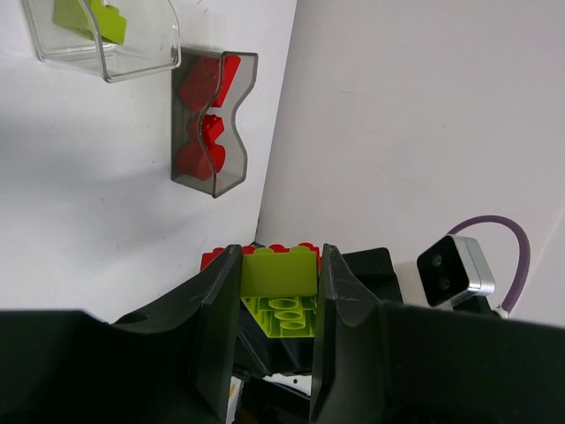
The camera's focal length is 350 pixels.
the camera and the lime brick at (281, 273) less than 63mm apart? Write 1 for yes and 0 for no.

0

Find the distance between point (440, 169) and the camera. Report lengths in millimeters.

672mm

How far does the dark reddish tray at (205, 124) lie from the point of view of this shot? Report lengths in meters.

0.410m

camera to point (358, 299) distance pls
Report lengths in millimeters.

87mm

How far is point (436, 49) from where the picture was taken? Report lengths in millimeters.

623mm

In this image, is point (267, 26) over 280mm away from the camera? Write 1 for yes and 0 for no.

1

